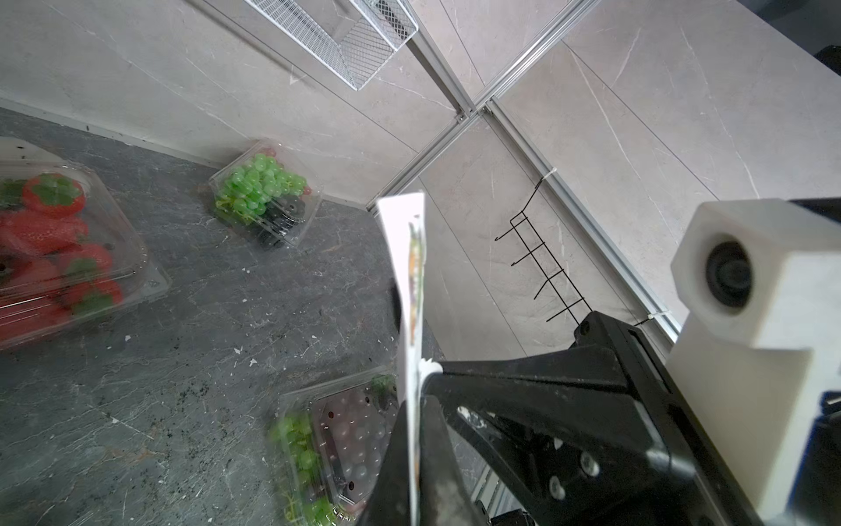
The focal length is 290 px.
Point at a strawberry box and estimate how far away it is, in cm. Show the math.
Position in the image: (80, 269)
Edge pixels: (84, 167), (84, 320)
Span in the image = 320 - 167 = 153 px
Physical span ~ 15.1 cm
Distance from the camera = focal length * physical span / span in the image = 290 * 15.1 / 153 = 28.6 cm
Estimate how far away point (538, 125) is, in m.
0.788
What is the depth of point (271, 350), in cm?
43.0
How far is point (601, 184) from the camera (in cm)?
71.0
